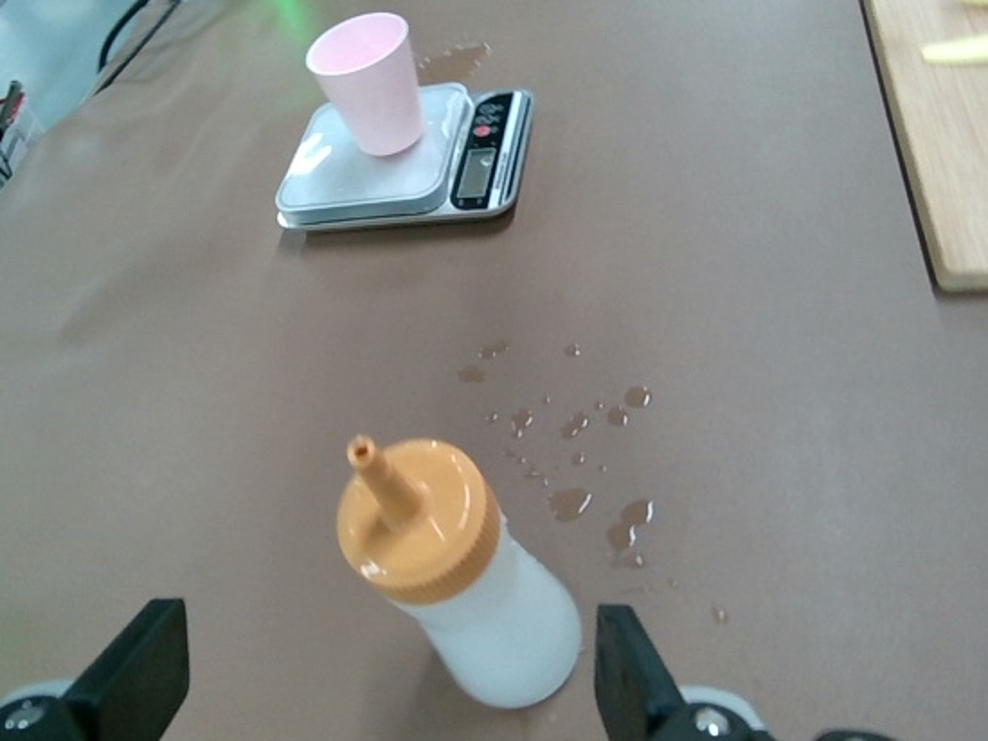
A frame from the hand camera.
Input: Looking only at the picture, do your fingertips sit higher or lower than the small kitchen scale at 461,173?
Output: Lower.
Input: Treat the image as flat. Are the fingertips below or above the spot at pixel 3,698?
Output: Above.
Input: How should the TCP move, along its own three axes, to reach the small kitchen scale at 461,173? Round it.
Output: Right: 3 cm, up: 16 cm, forward: 40 cm.
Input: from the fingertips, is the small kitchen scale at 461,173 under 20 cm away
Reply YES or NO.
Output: NO.
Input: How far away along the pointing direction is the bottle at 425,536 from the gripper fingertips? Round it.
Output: 6 cm.
